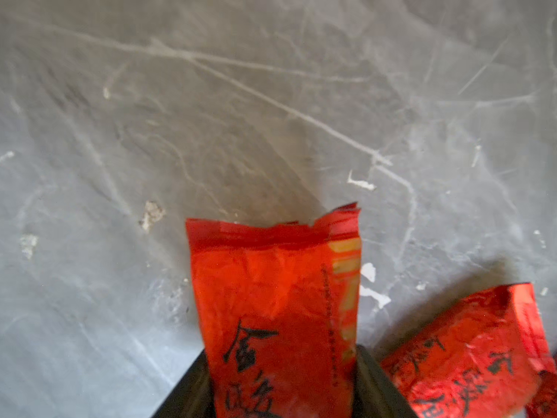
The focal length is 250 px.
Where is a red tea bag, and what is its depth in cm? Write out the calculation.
Location: (277, 278)
Opposite edges: (203, 338), (356, 323)
Span in the image = sqrt((356 - 203)**2 + (338 - 323)**2) = 154 px
Physical span ~ 4.8 cm
Distance = focal length * physical span / span in the image = 250 * 4.8 / 154 = 7.8 cm
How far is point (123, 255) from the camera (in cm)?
9.7
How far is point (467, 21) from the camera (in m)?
0.10
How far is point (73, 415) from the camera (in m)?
0.11
